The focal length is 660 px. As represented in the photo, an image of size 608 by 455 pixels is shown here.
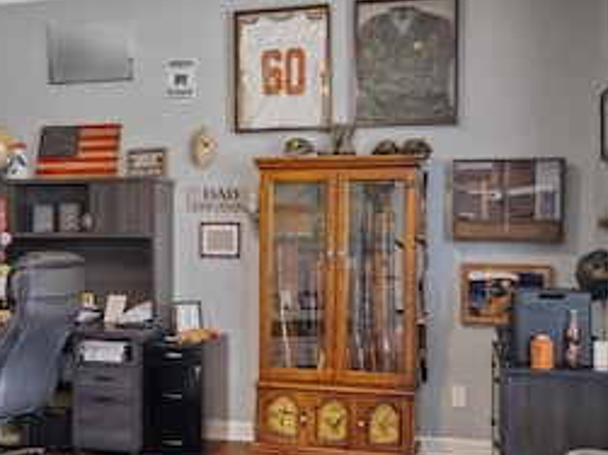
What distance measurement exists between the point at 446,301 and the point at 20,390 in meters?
2.34

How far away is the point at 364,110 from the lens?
12.9 ft

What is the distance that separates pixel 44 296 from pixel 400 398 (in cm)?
192

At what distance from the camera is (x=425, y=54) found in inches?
153

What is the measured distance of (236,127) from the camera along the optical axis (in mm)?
4113

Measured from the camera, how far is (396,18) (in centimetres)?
391

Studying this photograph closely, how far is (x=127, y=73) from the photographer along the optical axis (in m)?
4.29

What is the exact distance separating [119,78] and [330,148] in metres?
1.52

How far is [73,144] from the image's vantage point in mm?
4358

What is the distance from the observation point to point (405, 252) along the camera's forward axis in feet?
11.8

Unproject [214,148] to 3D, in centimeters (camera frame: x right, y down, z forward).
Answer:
(-56, -49, 414)

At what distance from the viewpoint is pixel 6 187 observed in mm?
4190

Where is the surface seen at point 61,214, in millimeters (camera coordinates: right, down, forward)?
(-1535, -79, 4165)

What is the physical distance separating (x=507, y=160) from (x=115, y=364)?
8.32ft

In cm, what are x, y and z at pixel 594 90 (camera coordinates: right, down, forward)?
(159, -74, 365)

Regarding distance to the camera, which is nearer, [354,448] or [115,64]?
[354,448]

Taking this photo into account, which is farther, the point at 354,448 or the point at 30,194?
the point at 30,194

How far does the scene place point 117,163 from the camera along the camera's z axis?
429 centimetres

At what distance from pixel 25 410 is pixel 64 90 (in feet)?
7.08

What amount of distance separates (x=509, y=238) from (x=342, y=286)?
0.98m
